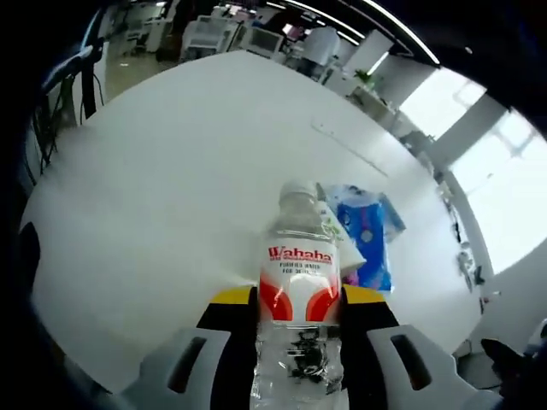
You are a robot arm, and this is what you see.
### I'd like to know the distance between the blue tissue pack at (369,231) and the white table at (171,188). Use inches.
about 10.7 inches

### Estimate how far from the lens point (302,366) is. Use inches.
about 2.6 inches

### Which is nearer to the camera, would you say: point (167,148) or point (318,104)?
point (167,148)

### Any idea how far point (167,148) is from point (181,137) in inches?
about 1.2 inches

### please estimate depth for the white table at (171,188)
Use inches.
about 7.0 inches

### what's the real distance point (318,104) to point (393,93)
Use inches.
about 188.7 inches

